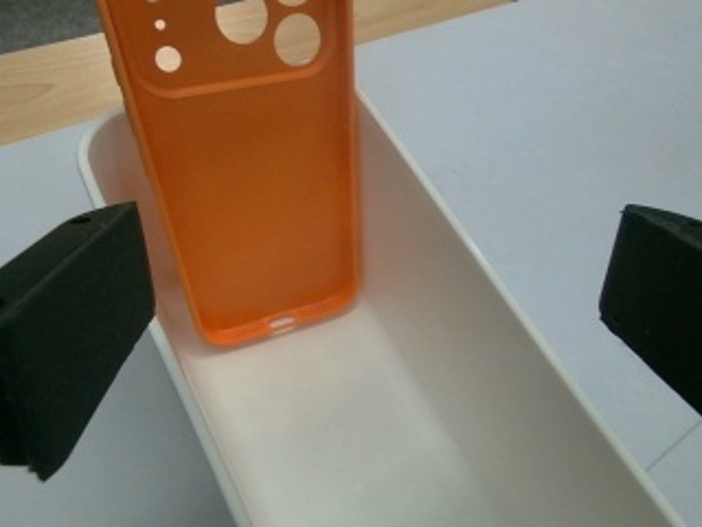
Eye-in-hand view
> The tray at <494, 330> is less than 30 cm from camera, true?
Yep.
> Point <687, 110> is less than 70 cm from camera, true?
Yep.
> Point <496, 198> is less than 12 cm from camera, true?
Nope.
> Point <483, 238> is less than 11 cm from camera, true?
Nope.
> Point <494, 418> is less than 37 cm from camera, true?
Yep.
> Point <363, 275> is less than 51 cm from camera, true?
Yep.
